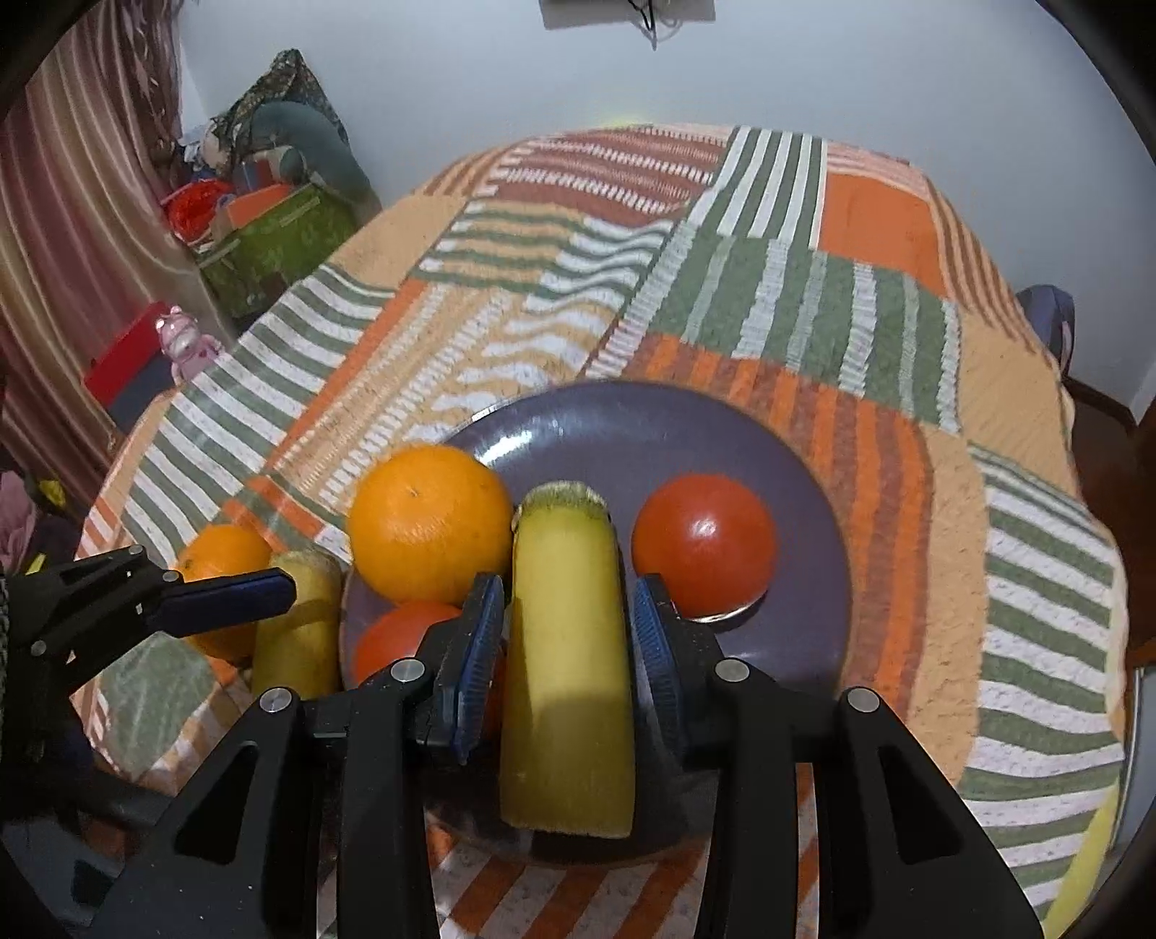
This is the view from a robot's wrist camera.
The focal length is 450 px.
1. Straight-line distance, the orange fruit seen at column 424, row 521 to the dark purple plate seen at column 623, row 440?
roughly 90 millimetres
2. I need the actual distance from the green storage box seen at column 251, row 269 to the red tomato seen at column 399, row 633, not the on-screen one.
roughly 1436 millimetres
